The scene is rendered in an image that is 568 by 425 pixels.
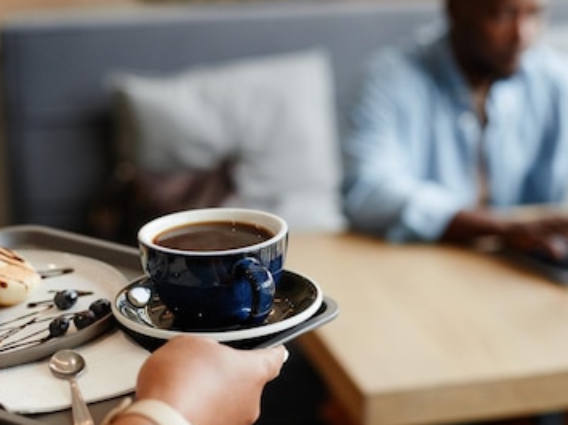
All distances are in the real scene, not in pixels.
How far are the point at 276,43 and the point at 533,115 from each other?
0.80 meters

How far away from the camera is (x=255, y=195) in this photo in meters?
2.75

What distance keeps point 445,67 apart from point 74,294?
1509mm

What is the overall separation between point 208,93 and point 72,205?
405mm

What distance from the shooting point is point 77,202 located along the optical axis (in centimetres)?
279

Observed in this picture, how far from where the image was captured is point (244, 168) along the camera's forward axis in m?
2.76

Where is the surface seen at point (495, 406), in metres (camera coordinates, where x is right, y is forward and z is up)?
(0.26, 1.48, -0.24)

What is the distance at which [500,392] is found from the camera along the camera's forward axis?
1.48m

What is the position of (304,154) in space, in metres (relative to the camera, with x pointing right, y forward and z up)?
(0.05, 2.81, 0.13)

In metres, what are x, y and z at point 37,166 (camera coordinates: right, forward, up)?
(-0.56, 2.77, 0.10)

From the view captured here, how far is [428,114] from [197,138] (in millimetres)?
644

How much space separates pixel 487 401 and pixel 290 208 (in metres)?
1.31

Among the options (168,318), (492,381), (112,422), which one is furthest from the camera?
(492,381)

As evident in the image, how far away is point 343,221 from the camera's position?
275 cm

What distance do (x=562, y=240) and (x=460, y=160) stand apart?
49 cm

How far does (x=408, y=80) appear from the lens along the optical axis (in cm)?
226

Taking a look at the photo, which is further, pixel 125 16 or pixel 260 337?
pixel 125 16

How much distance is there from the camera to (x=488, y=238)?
198 cm

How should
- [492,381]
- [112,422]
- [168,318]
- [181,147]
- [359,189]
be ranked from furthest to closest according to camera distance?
[181,147] > [359,189] > [492,381] > [168,318] > [112,422]

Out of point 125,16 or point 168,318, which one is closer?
point 168,318

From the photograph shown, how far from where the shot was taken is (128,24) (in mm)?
2815

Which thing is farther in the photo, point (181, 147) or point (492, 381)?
point (181, 147)

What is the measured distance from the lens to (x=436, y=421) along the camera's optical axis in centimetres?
146
